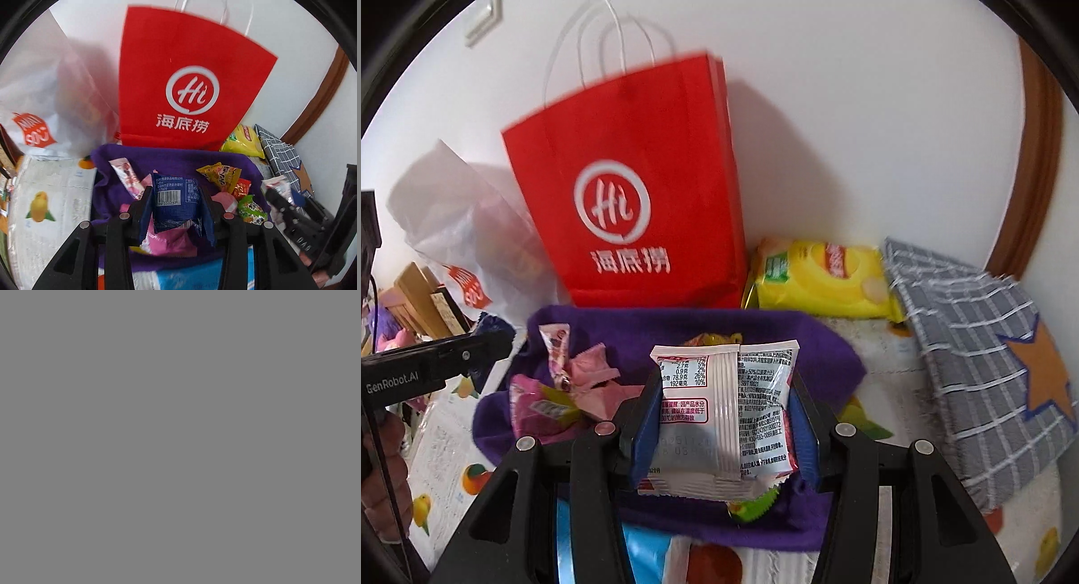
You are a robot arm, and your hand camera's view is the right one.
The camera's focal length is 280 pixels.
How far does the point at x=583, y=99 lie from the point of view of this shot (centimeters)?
15.7 cm
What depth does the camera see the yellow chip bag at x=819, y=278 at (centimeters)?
29.0 cm
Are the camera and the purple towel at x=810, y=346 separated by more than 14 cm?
yes
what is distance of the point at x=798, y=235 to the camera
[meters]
0.354 m
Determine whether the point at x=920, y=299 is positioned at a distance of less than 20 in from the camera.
yes
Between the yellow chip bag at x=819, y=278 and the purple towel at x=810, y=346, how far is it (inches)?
3.5 in
